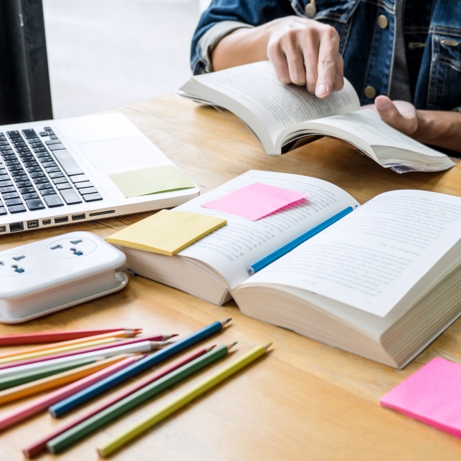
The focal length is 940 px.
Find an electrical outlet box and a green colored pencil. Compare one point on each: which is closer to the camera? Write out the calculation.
Electrical outlet box: pixel (46, 276), depth: about 73.8 cm
Green colored pencil: pixel (133, 401), depth: about 62.9 cm
Depths: 62.9 < 73.8
Answer: green colored pencil
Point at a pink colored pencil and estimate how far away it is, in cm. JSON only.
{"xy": [51, 357], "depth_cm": 66.8}
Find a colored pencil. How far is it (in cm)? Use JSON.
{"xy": [36, 365], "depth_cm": 65.2}
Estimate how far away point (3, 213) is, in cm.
87.0
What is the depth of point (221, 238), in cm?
79.7
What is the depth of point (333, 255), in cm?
74.3
